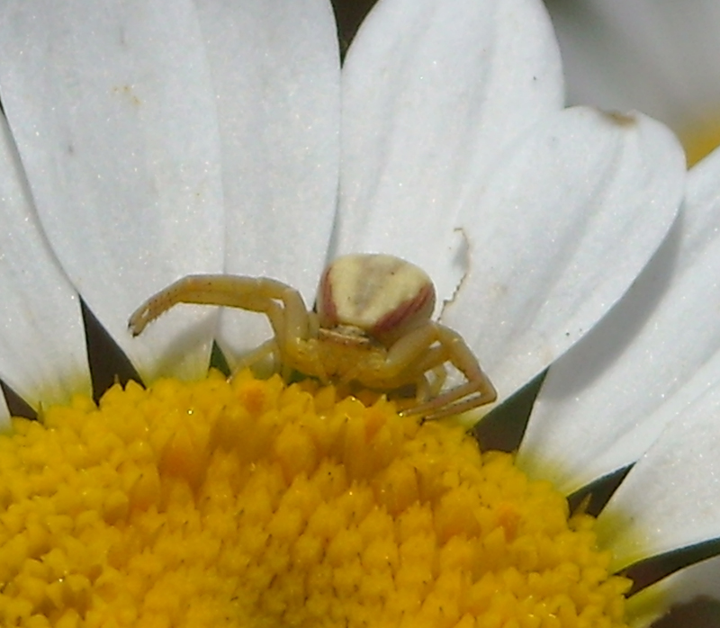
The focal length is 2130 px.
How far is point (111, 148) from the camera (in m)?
0.072
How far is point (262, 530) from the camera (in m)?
0.068
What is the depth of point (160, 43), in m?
0.071
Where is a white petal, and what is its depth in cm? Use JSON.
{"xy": [562, 235], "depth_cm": 7.2}
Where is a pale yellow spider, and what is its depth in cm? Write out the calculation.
Location: (350, 330)
Endpoints: (166, 287), (493, 387)
Size in pixels = √((493 - 166)² + (387 - 287)²) = 342 px
Real size ≈ 1.1 cm
Depth = focal length · real size / size in pixels = 2130 · 1.1 / 342 = 6.9 cm
